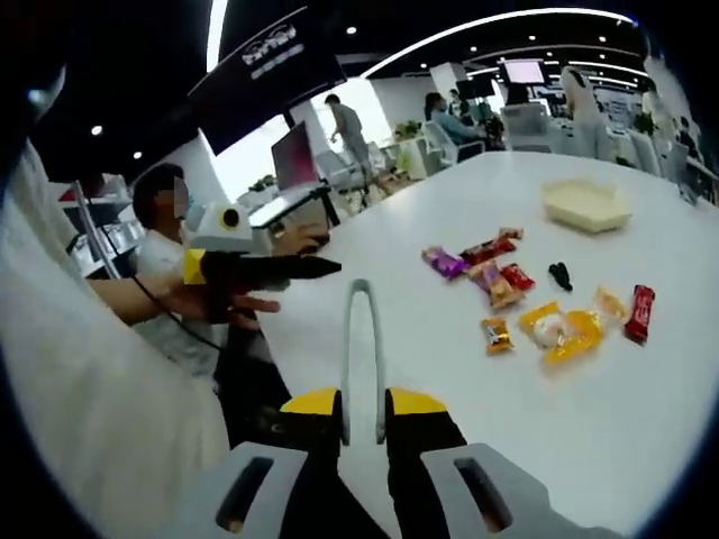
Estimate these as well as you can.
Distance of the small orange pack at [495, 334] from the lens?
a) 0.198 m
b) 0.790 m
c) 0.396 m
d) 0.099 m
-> a
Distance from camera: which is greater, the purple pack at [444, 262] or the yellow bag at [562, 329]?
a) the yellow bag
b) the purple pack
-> b
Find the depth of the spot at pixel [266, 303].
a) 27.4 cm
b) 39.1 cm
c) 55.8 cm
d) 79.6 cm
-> a
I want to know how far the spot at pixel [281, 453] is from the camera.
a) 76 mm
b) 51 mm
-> b
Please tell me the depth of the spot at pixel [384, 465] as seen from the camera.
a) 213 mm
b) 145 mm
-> b
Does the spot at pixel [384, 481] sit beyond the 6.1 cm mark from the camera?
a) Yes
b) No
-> a
